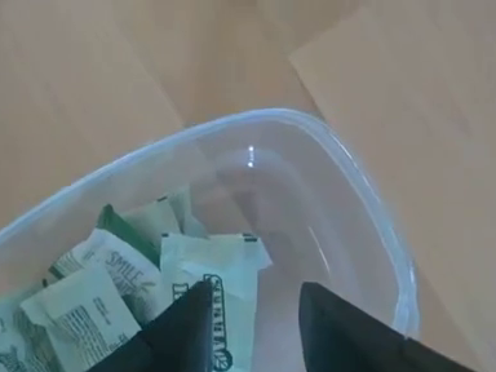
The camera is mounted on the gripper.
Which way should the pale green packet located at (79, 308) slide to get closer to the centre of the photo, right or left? right
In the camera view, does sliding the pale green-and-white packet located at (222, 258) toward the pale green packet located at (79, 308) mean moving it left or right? left
